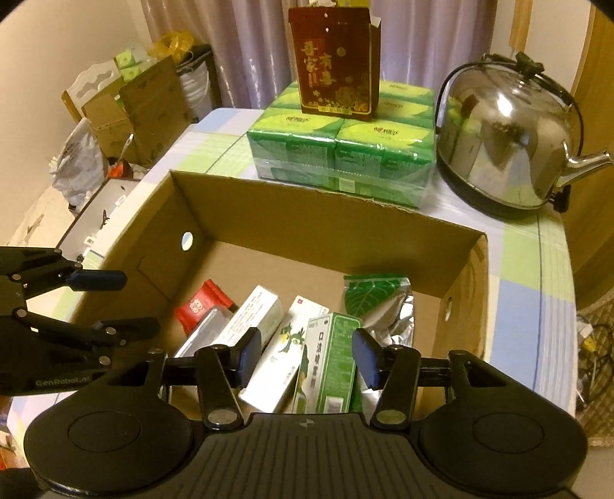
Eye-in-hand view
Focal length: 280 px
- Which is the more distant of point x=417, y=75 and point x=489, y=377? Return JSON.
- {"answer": "point x=417, y=75"}
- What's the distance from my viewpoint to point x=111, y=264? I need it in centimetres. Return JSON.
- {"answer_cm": 23.9}
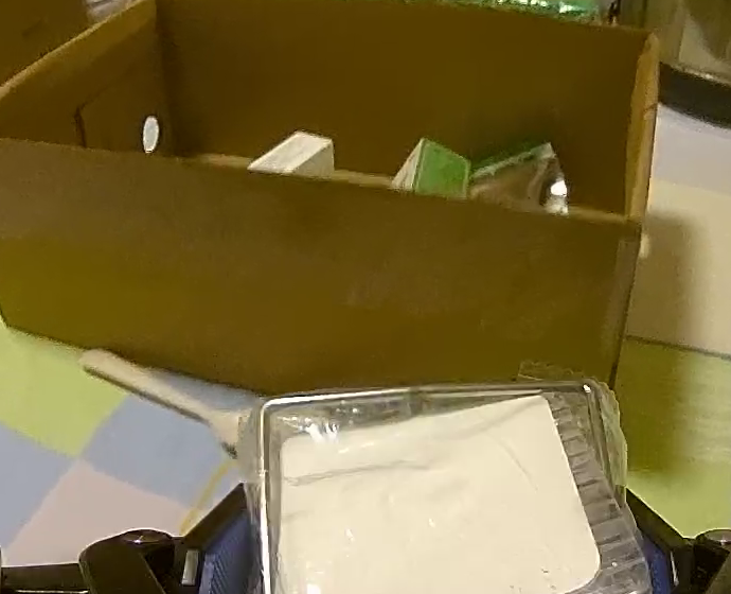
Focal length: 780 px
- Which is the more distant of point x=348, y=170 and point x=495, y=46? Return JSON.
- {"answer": "point x=348, y=170"}
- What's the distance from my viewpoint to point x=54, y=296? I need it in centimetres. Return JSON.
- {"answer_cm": 39.5}
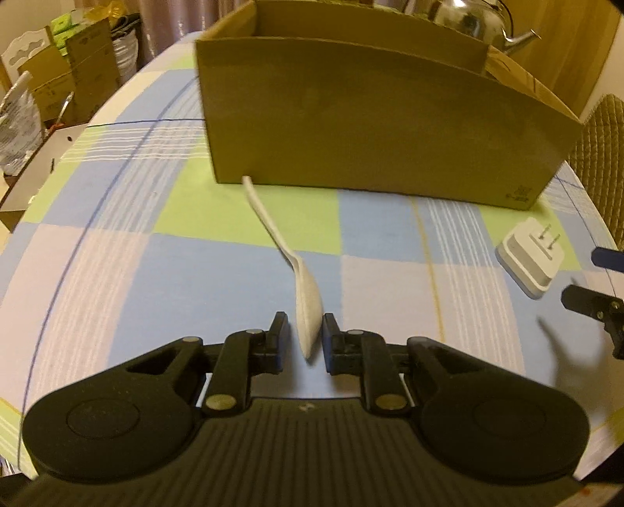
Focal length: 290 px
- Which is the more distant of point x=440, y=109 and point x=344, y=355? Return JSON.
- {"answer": "point x=440, y=109"}
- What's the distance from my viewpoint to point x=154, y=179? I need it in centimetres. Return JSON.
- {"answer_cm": 24.0}
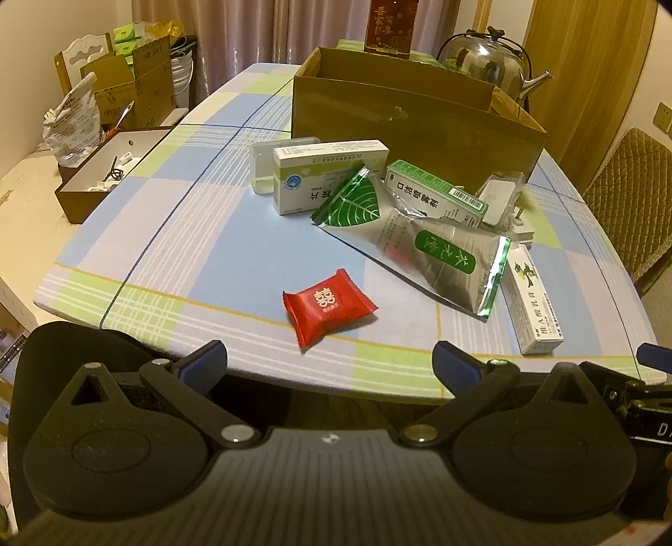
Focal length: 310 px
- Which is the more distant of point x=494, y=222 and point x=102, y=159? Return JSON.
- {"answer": "point x=102, y=159"}
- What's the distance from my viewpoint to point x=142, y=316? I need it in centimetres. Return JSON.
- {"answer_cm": 23.1}
